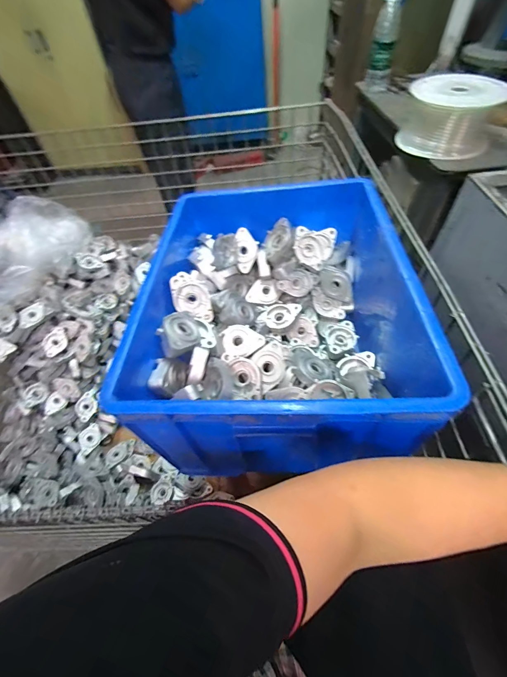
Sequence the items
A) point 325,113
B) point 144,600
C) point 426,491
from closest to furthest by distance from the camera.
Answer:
1. point 144,600
2. point 426,491
3. point 325,113

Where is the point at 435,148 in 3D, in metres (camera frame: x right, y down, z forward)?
(0.672, -0.701, 1.093)

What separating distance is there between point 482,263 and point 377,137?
1396 mm

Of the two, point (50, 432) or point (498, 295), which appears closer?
point (498, 295)

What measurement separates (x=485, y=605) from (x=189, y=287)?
891 millimetres

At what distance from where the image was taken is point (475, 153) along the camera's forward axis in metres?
1.095

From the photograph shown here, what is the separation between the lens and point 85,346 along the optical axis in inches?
41.61

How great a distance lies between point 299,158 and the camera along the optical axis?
1014 mm

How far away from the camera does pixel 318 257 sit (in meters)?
0.661

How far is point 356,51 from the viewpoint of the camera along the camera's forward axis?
162.7 centimetres

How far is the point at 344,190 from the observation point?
2.127 feet

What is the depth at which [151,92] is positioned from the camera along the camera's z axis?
1309mm

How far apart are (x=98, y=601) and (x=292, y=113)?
1.135 meters

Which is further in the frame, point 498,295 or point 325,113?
point 325,113

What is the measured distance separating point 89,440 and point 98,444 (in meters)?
0.033

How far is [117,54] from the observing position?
1246 millimetres

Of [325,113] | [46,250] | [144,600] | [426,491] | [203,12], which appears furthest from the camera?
[203,12]

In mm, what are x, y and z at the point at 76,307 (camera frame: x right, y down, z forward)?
(-636, -111, 1067)

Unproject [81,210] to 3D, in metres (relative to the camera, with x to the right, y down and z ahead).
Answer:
(-0.638, -0.472, 1.099)

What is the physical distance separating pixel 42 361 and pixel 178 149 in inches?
35.61

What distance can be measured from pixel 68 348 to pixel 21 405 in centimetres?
23.5

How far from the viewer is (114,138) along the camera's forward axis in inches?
38.36

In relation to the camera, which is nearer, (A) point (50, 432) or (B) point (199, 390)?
(B) point (199, 390)
